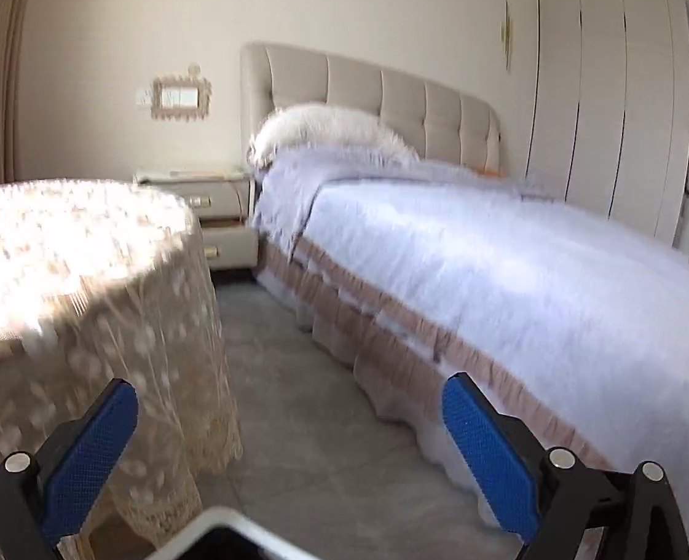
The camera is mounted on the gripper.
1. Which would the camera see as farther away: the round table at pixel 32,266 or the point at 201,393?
The point at 201,393.
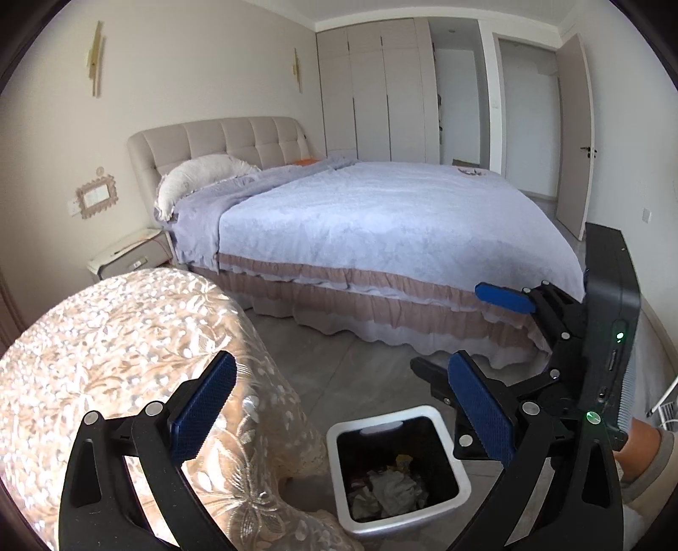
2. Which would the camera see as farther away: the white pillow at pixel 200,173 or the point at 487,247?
The white pillow at pixel 200,173.
